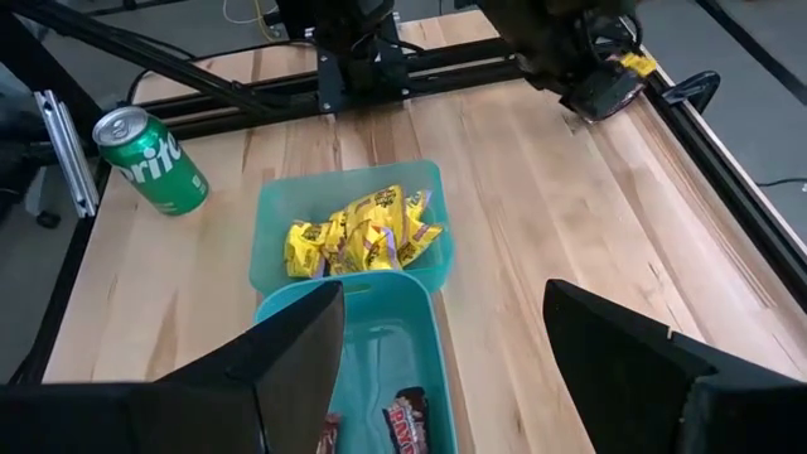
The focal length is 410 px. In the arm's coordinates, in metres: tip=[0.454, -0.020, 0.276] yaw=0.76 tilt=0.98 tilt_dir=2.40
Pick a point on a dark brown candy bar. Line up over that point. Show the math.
Dark brown candy bar: pixel (407, 411)
Where the gripper would land: (458, 428)
Gap right in the image ~ -0.041 m
Gap up in the image ~ 0.024 m
Image right, in the arm's axes = (cos(yaw), sin(yaw)) = (cos(0.76), sin(0.76)) = (0.725, 0.689)
Image up, in the arm's axes = (-sin(yaw), cos(yaw)) = (-0.689, 0.725)
Move = gap right * image right + gap up * image up = -0.041 * (0.725, 0.689) + 0.024 * (-0.689, 0.725) = (-0.046, -0.011) m
Goal = tip + move = (0.454, -0.020) + (-0.046, -0.011) = (0.408, -0.031) m
Length of the move = sqrt((-0.046)**2 + (-0.011)**2) = 0.047 m
Lined up before the move (within 0.02 m)? 0.047 >= 0.02, so no
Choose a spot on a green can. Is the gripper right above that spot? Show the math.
Green can: pixel (141, 150)
Where the gripper would land: (458, 428)
Gap right in the image ~ -0.301 m
Gap up in the image ~ 0.251 m
Image right, in the arm's axes = (cos(yaw), sin(yaw)) = (cos(0.76), sin(0.76)) = (0.725, 0.689)
Image up, in the arm's axes = (-sin(yaw), cos(yaw)) = (-0.689, 0.725)
Move = gap right * image right + gap up * image up = -0.301 * (0.725, 0.689) + 0.251 * (-0.689, 0.725) = (-0.391, -0.025) m
Goal = tip + move = (0.454, -0.020) + (-0.391, -0.025) = (0.063, -0.045) m
Length of the move = sqrt((-0.391)**2 + (-0.025)**2) = 0.392 m
Lined up (within 0.02 m)? 0.392 >= 0.02, so no
